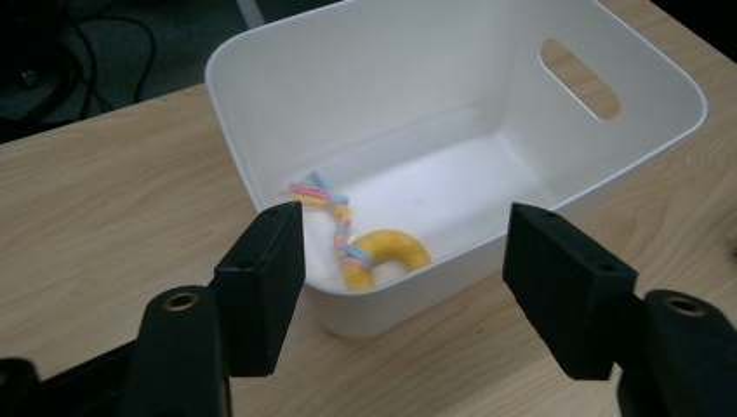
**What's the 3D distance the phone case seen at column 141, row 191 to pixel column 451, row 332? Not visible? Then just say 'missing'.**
missing

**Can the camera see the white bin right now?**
yes

